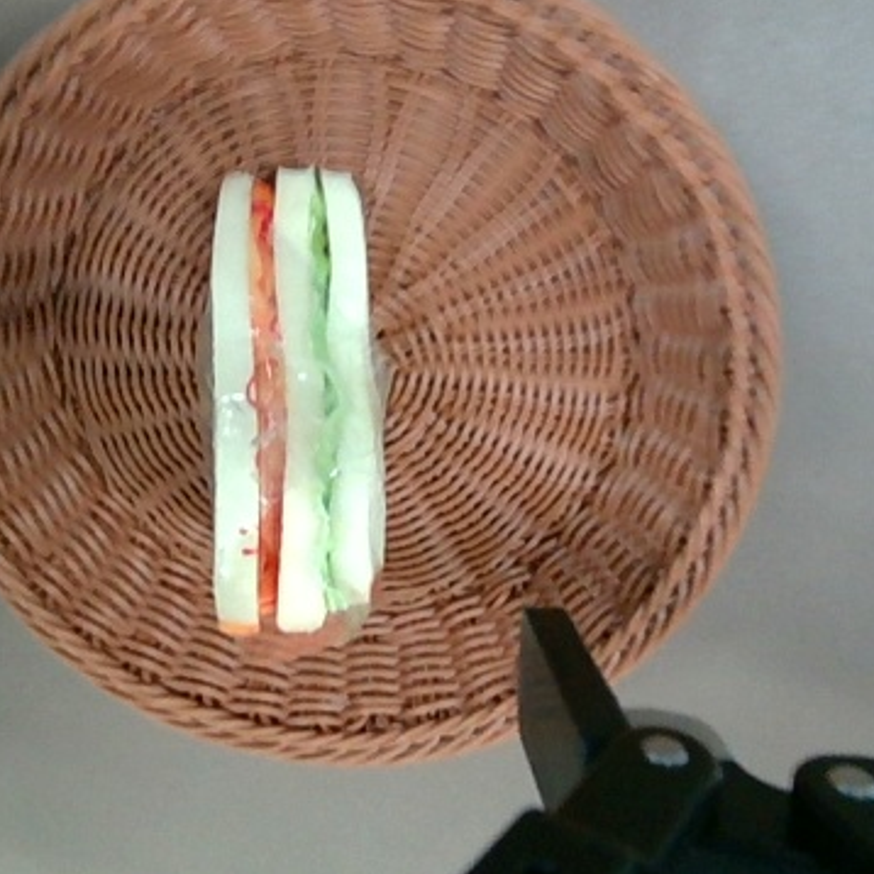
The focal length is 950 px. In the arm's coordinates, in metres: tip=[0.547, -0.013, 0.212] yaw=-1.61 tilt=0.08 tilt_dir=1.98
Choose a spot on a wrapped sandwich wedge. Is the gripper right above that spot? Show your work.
Wrapped sandwich wedge: at (294, 406)
Spot straight below the gripper: (359, 400)
Error right in the image ≈ -0.018 m
Error up in the image ≈ 0.000 m
Image right, in the arm's axes = (cos(yaw), sin(yaw)) = (cos(-1.61), sin(-1.61)) = (-0.039, -0.999)
Image up, in the arm's axes = (-sin(yaw), cos(yaw)) = (0.999, -0.039)
Move = error right · image right + error up · image up = -0.018 · (-0.039, -0.999) + 0.000 · (0.999, -0.039) = (0.001, 0.018) m
Goal = tip + move = (0.547, -0.013) + (0.001, 0.018) = (0.548, 0.005) m
Distance to move = √(0.001² + 0.018²) = 0.018 m
Lined up (within 0.02 m)? 0.018 < 0.02, so yes
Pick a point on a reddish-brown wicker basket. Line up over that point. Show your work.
Reddish-brown wicker basket: at (611, 176)
Spot straight below the gripper: (359, 400)
Error right in the image ≈ 0.083 m
Error up in the image ≈ 0.062 m
Image right, in the arm's axes = (cos(yaw), sin(yaw)) = (cos(-1.61), sin(-1.61)) = (-0.039, -0.999)
Image up, in the arm's axes = (-sin(yaw), cos(yaw)) = (0.999, -0.039)
Move = error right · image right + error up · image up = 0.083 · (-0.039, -0.999) + 0.062 · (0.999, -0.039) = (0.059, -0.085) m
Goal = tip + move = (0.547, -0.013) + (0.059, -0.085) = (0.606, -0.098) m
Distance to move = √(0.059² + (-0.085)²) = 0.103 m
Lined up before the move (within 0.02 m)? 0.103 ≥ 0.02, so no
